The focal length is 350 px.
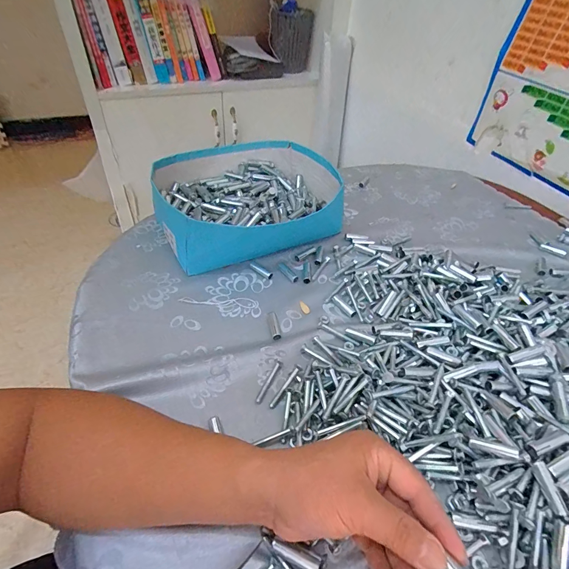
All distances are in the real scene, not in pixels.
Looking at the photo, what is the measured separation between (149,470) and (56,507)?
0.250 ft

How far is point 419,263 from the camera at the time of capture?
0.540 meters

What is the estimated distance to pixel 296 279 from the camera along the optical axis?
20.49 inches

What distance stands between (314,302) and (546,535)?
0.323 m

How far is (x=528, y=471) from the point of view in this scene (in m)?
0.309

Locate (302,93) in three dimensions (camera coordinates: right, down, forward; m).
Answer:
(0.063, -0.674, 1.233)

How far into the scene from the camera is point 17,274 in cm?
155.0

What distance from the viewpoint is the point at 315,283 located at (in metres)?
0.522

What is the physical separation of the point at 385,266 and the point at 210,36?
3.153 ft

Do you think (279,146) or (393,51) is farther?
(393,51)

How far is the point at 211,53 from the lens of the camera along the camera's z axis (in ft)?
3.614

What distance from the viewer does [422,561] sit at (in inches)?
8.55

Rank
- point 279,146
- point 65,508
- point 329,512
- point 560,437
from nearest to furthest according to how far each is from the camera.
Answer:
point 329,512 → point 65,508 → point 560,437 → point 279,146

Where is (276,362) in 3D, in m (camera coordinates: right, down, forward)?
(-0.010, 0.092, 0.413)

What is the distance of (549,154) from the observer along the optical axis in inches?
27.40

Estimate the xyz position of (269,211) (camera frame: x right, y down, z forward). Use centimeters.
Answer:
(-2.3, -11.5, 55.2)

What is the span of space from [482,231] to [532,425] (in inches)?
16.20

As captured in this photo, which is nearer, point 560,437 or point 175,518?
point 175,518

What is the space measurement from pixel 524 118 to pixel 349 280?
1.827ft

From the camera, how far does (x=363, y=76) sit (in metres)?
1.185

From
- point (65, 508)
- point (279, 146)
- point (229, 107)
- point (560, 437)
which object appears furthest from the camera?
point (229, 107)

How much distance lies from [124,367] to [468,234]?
0.601m

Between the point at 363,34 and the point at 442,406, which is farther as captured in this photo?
the point at 363,34
